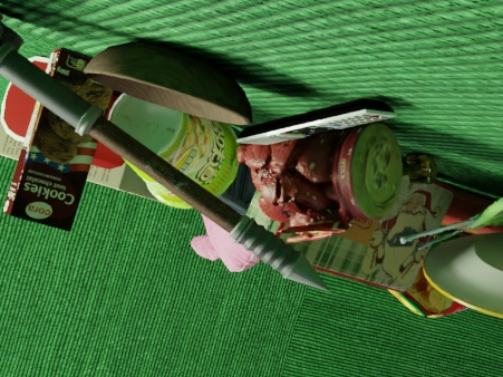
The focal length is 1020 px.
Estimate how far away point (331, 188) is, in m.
0.70
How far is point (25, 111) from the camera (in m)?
0.92
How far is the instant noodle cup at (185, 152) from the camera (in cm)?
91.8
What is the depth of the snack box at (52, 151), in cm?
84.6
